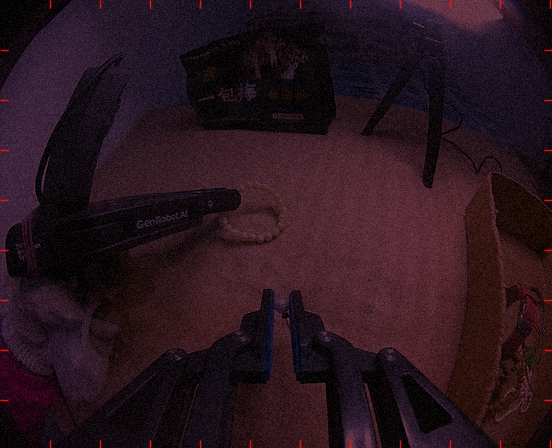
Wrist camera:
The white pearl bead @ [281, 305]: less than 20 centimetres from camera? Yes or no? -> yes
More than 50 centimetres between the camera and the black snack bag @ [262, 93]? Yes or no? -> no
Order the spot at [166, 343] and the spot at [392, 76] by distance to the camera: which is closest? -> spot at [166, 343]
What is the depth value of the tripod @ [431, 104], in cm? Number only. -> 15
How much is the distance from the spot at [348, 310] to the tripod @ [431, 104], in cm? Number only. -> 23
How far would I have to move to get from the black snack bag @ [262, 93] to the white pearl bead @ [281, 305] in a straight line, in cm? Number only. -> 29
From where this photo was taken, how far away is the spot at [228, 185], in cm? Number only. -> 24
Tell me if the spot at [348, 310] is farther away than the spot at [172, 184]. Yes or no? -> no
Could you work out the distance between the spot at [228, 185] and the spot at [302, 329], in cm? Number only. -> 20
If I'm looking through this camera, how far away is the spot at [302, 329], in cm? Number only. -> 8
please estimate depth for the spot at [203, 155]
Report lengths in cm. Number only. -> 28
